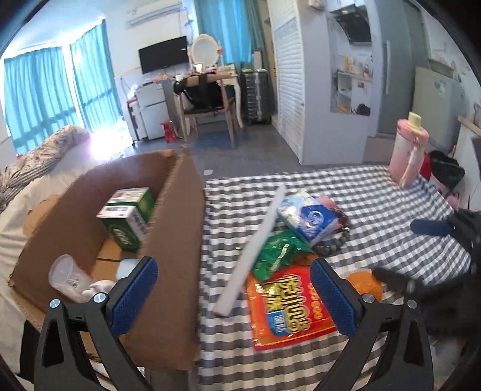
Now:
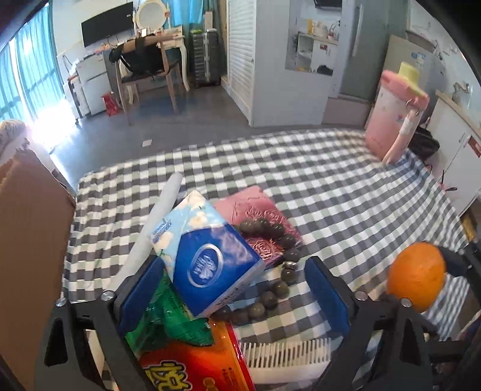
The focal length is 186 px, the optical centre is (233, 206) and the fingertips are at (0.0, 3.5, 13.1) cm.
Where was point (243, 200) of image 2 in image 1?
[321, 201]
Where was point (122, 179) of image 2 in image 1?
[244, 185]
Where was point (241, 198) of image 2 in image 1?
[319, 200]
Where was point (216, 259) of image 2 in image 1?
[320, 216]
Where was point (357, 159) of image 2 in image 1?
[382, 184]
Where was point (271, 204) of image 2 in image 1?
[334, 204]
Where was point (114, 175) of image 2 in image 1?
[237, 183]
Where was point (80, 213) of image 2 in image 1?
[213, 202]
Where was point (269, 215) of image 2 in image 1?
[334, 208]
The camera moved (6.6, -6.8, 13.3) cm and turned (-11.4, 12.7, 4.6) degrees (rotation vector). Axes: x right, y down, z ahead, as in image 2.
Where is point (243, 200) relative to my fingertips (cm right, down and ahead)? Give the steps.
Match in image 1: (321, 201)
Lens distortion: small
Corrected for the turn = (321, 201) rotated by (11.4, -12.7, -4.6) degrees = (274, 160)
Parallax in y = 160 - 200 = -40 px
Pixels from centre = 160 - 206 = -46 px
Depth = (focal length * move down - pixels from centre * move ahead) / parallax = (186 * (-6.8) - (-46) * 13.3) / (-40) = (-1264.8 - (-611.8)) / (-40) = -653 / (-40) = 16.3 cm
Right of the camera = (x - centre x) * depth / focal length = (243 - 233) * 16.3 / 186 = 0.9 cm
Down from the camera = (y - centre y) * depth / focal length = (200 - 206) * 16.3 / 186 = -0.5 cm
From the fingertips = (right, down, depth) - fingertips = (0.9, -0.5, 16.3) - (0.0, 3.5, 13.1) = (0.9, -4.0, 3.2) cm
Between the fingers? no
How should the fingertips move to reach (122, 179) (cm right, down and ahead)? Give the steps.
Match in image 1: (244, 185)
Lens distortion: too large to triangulate
Depth by eye ~ 17.8 cm
Right of the camera ~ -12.4 cm
Down from the camera ~ -3.0 cm
From the fingertips = (right, down, depth) - fingertips = (-12.4, -3.0, 17.8) - (0.0, 3.5, 13.1) = (-12.4, -6.5, 4.7) cm
Between the fingers? no
